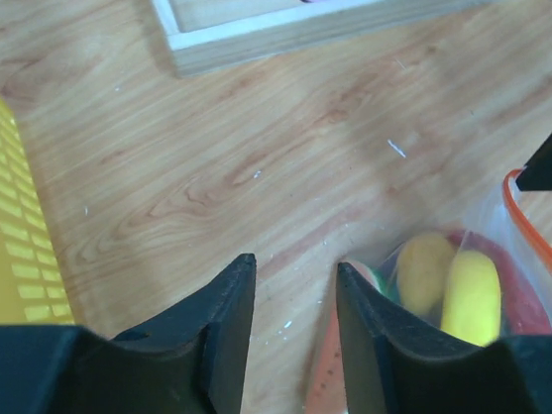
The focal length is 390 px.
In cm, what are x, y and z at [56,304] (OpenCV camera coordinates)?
(-17.2, 7.7, 30.8)

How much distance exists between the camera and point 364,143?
417 millimetres

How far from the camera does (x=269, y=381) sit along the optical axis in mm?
360

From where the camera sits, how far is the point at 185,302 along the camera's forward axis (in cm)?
9.8

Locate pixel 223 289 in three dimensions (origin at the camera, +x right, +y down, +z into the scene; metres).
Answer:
(-0.014, 0.023, 0.106)

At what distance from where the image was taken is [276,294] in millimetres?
376

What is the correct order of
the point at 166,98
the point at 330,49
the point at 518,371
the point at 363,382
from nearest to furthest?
the point at 518,371 < the point at 363,382 < the point at 166,98 < the point at 330,49

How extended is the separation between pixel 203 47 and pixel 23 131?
190 millimetres

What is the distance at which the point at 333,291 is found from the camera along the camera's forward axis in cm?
38.3

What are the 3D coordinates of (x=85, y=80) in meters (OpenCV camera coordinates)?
(-0.189, -0.126, 0.397)

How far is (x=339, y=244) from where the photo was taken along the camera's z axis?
15.46 inches

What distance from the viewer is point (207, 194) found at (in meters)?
0.388

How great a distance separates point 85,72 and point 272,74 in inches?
7.38

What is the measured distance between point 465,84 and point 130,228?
404 mm

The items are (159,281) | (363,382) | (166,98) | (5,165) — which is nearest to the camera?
(363,382)

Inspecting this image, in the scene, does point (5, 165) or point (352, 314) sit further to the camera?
point (5, 165)

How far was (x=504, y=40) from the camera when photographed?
46.5cm

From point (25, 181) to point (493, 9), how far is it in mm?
549

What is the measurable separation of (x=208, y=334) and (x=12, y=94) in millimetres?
413

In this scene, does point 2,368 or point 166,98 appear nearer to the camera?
point 2,368

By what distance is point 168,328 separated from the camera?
0.079m

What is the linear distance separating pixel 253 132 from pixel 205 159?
5.7 cm

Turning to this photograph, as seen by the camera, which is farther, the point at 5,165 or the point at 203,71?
the point at 203,71
